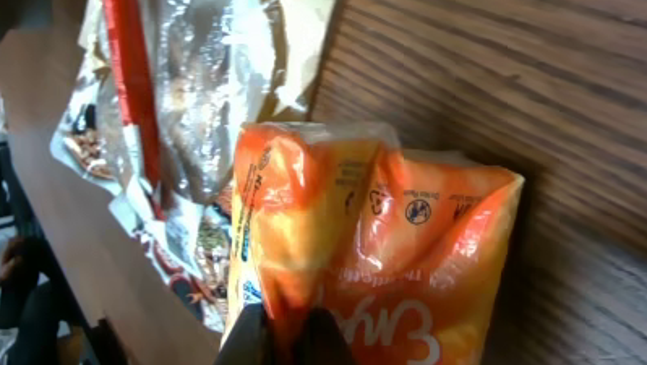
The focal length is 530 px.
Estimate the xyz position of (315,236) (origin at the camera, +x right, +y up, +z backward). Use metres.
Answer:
(-0.001, -0.008, -0.085)

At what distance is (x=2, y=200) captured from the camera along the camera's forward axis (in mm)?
3482

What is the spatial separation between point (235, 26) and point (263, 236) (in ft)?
0.254

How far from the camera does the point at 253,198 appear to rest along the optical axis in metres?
0.089

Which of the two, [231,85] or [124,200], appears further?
[124,200]

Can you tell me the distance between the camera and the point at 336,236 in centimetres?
8.9

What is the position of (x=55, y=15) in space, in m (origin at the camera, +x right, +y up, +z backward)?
(-0.194, 0.121, -0.363)

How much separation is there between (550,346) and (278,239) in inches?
2.54

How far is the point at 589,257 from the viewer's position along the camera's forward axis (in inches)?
3.98

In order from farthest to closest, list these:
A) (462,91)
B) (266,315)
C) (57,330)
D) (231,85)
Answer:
(57,330)
(231,85)
(462,91)
(266,315)

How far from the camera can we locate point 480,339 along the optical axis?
100mm

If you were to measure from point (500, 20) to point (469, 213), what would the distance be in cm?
3.9

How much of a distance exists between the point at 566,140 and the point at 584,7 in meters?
0.024

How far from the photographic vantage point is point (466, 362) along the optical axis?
0.100 m

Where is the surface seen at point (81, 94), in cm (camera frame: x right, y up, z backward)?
(-11.6, 4.2, -24.4)

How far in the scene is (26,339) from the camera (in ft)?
5.901

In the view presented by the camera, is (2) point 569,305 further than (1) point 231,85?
No

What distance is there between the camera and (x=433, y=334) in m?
0.098

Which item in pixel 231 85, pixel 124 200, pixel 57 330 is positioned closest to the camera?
pixel 231 85

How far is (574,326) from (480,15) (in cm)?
6.4

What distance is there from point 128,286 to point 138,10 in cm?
24.1

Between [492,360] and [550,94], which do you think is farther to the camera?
[492,360]

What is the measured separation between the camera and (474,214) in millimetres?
95
